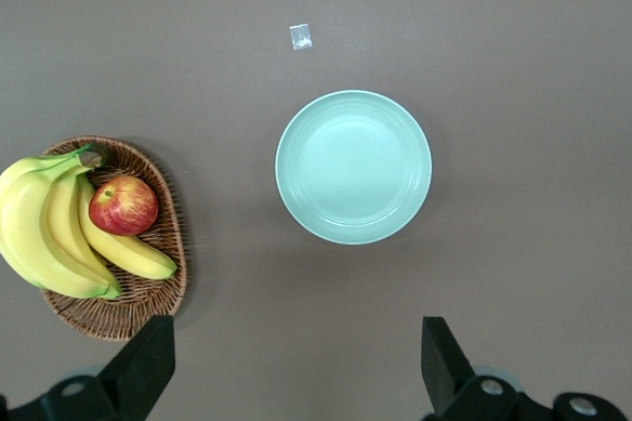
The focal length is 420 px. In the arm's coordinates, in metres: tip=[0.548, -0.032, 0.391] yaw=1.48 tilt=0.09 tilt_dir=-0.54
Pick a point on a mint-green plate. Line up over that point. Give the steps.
Mint-green plate: at (352, 165)
Spot straight below the gripper: (329, 164)
Offset right in the picture ≈ 0.029 m
Offset up in the picture ≈ -0.001 m
Picture right, in the arm's axes = (cos(yaw), sin(yaw)) = (cos(1.48), sin(1.48)) = (0.091, 0.996)
Picture up, in the arm's axes = (-sin(yaw), cos(yaw)) = (-0.996, 0.091)
Move = offset right × picture right + offset up × picture up = 0.029 × (0.091, 0.996) + (-0.001) × (-0.996, 0.091) = (0.004, 0.029) m
Goal = tip + move = (0.548, -0.032) + (0.004, 0.029) = (0.552, -0.003) m
Distance to move = √(0.004² + 0.029²) = 0.029 m
Already lined up (within 0.02 m)? 0.029 ≥ 0.02, so no
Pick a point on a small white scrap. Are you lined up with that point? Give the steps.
Small white scrap: at (302, 42)
Spot straight below the gripper: (329, 164)
Offset right in the picture ≈ -0.031 m
Offset up in the picture ≈ 0.156 m
Picture right, in the arm's axes = (cos(yaw), sin(yaw)) = (cos(1.48), sin(1.48)) = (0.091, 0.996)
Picture up, in the arm's axes = (-sin(yaw), cos(yaw)) = (-0.996, 0.091)
Move = offset right × picture right + offset up × picture up = -0.031 × (0.091, 0.996) + 0.156 × (-0.996, 0.091) = (-0.158, -0.017) m
Goal = tip + move = (0.548, -0.032) + (-0.158, -0.017) = (0.390, -0.049) m
Distance to move = √((-0.158)² + (-0.017)²) = 0.159 m
Lined up (within 0.02 m)? 0.159 ≥ 0.02, so no
